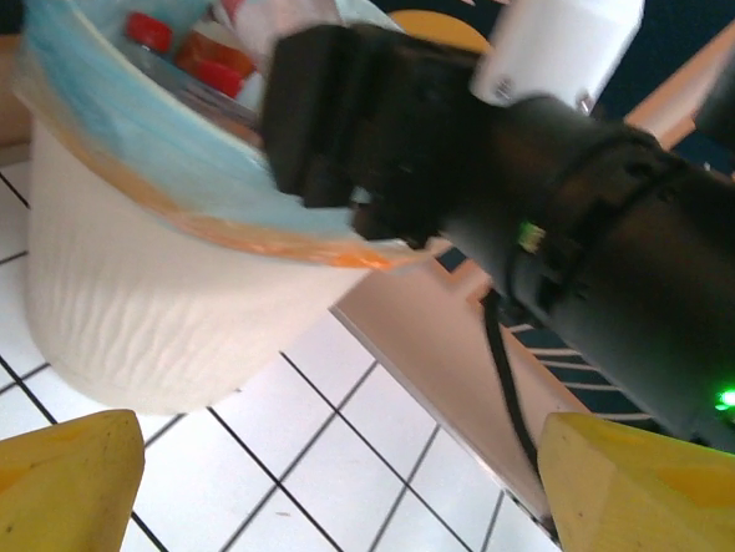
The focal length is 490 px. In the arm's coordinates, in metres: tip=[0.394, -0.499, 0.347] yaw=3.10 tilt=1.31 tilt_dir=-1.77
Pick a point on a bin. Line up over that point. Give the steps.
Bin: pixel (177, 271)
Going straight down, the gripper lands: below the image
Error right in the image ≈ -0.025 m
Error up in the image ≈ 0.127 m
Image right, in the arm's axes = (cos(yaw), sin(yaw)) = (cos(3.10), sin(3.10)) = (-0.999, 0.042)
Image up, in the arm's axes = (-sin(yaw), cos(yaw)) = (-0.042, -0.999)
Move = error right * image right + error up * image up = -0.025 * (-0.999, 0.042) + 0.127 * (-0.042, -0.999) = (0.020, -0.128) m
New position = tip + move = (0.394, -0.499) + (0.020, -0.128) = (0.414, -0.627) m
Distance to move = sqrt(0.020^2 + (-0.128)^2) = 0.130 m
Lined up before moving (within 0.02 m)? 0.130 >= 0.02, so no
